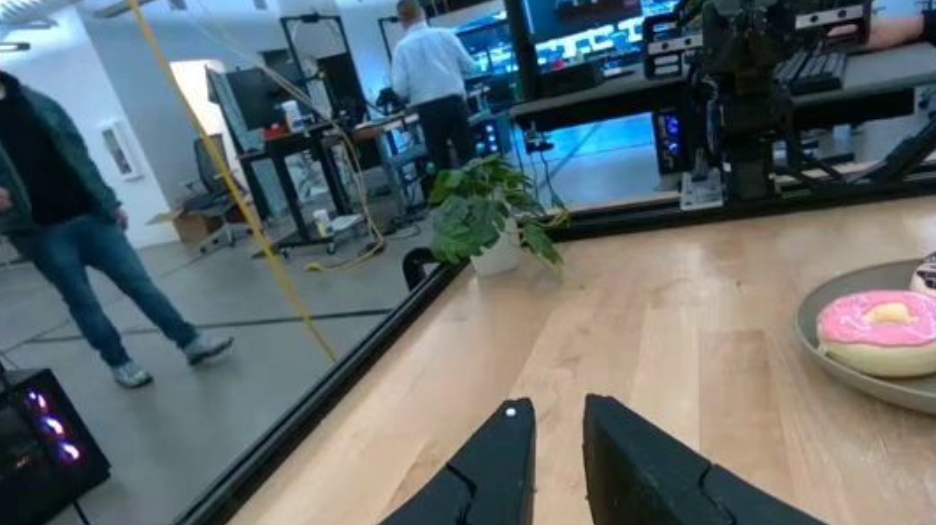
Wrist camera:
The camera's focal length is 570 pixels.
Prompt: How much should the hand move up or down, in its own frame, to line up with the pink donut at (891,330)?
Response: Move the gripper 7.8 cm down.

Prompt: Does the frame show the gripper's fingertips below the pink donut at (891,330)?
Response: Yes.

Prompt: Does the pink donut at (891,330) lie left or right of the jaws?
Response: Easy: right.

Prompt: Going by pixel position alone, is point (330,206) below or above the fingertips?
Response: Point (330,206) appears above the fingertips in the image.

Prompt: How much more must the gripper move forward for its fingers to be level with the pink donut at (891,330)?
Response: 23.4 cm more.

